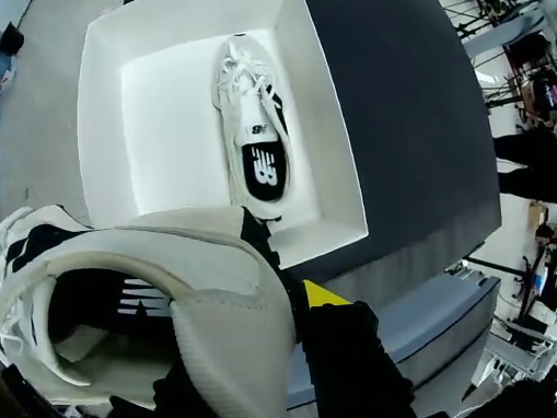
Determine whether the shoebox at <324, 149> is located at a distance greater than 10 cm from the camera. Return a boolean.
True

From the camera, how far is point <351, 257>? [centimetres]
41.2 cm

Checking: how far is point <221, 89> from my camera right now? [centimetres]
27.8 cm

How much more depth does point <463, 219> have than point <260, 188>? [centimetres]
15.3 cm

